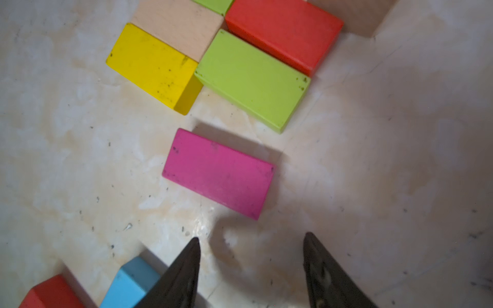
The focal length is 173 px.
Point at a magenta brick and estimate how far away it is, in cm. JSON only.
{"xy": [217, 173], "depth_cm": 9.4}
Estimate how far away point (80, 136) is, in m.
0.13
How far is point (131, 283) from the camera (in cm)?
9.9
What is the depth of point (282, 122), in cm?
9.1
